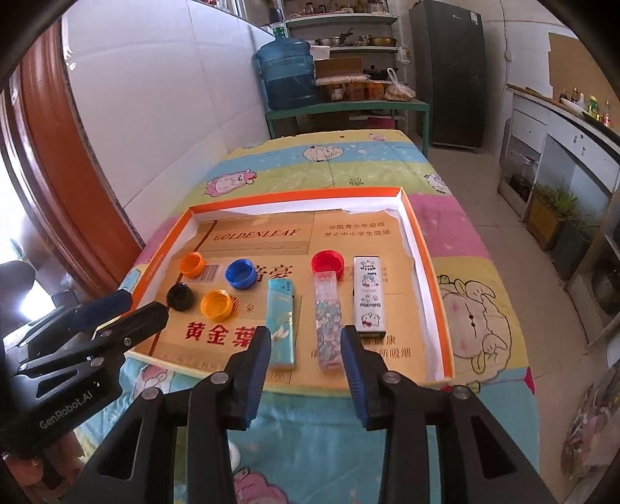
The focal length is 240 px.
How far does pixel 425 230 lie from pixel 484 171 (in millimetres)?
1835

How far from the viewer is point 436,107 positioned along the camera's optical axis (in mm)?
1447

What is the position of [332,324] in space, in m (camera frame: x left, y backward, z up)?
(-0.018, -0.170, -0.039)

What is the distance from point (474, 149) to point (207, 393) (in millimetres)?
2630

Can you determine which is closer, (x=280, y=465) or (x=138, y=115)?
(x=280, y=465)

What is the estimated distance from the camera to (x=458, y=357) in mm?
152

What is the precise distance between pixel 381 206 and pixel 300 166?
0.713 feet

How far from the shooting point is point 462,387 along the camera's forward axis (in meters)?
0.07

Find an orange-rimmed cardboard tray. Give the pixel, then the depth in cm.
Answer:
(426, 271), 18.5 cm

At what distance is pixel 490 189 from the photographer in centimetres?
119.6

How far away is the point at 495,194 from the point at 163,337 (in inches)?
70.10

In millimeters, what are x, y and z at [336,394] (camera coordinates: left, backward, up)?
(-19, -145, -83)

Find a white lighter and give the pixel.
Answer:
(370,297)

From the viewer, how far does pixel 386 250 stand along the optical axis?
0.24 metres

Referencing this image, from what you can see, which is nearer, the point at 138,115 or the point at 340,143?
the point at 138,115

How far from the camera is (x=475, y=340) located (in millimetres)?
157

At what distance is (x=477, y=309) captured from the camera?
0.17 metres

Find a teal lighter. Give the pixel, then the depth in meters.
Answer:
(282,316), 0.190 meters

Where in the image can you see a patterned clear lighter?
[328,316]

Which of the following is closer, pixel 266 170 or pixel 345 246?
pixel 345 246

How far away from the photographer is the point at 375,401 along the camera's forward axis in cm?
6.9

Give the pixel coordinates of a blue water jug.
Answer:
(287,74)
